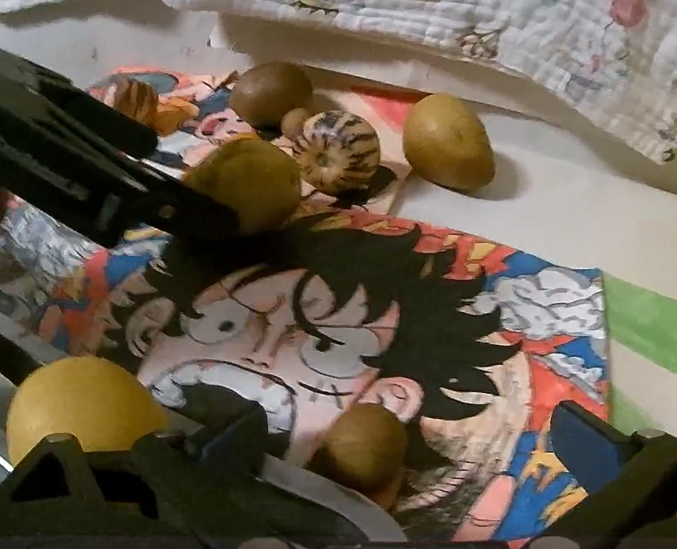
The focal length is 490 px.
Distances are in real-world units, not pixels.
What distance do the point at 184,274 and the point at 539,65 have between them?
10.45 inches

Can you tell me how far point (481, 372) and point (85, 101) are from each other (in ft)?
0.762

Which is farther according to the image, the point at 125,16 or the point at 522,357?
the point at 125,16

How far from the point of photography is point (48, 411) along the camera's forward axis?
121 mm

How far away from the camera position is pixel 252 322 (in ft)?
0.717

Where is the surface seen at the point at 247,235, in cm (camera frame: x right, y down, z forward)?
(-4.7, -2.0, 25.2)

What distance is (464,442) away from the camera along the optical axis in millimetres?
172

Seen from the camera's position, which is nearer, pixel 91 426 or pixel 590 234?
pixel 91 426

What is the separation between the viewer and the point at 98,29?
1.546ft

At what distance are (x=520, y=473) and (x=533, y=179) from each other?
0.239 m

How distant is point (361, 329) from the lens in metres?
0.215

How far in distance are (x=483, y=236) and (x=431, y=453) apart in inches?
5.80

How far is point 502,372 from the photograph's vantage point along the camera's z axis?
0.650ft

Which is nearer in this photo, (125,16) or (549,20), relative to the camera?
(549,20)

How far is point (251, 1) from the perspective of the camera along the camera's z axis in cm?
33.4

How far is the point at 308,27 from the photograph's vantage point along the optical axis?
14.33 inches

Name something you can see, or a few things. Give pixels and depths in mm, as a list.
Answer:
- small brown fruit [368,451]: 151 mm

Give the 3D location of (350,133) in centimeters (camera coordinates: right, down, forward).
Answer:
(0.6, -8.0, 27.6)
